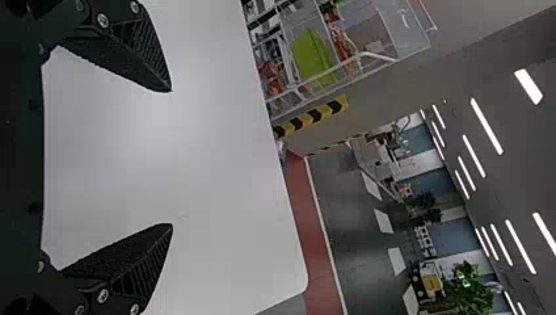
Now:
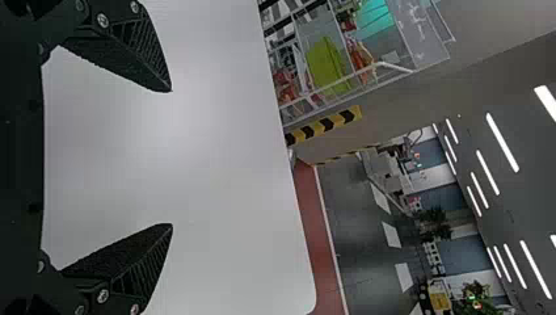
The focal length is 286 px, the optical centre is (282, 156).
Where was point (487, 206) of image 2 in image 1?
[474, 189]
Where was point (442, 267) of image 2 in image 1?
[433, 249]
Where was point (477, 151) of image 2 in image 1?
[464, 136]
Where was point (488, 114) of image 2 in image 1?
[472, 99]
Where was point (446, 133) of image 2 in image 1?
[433, 118]
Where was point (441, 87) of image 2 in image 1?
[425, 74]
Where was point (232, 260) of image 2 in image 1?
[226, 247]
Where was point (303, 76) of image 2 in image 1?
[289, 68]
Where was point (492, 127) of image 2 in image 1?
[477, 112]
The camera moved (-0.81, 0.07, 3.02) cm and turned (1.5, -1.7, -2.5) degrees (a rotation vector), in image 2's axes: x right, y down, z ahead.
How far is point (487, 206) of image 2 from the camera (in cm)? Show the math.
Same point in image 1: (474, 189)
Lens distortion: small
Without the rotation = (474, 189) rotated by (-1.5, 1.7, 2.5) degrees = (485, 206)
Shift in x = 485 - 487 = -2 px, too small to triangulate
Depth ≈ 825.2 cm
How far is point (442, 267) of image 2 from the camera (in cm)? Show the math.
Same point in image 1: (433, 249)
Lens distortion: small
Without the rotation = (433, 249) rotated by (-1.5, 1.7, 2.5) degrees = (441, 266)
Shift in x = 441 - 442 = -1 px, too small to triangulate
Depth ≈ 1014.0 cm
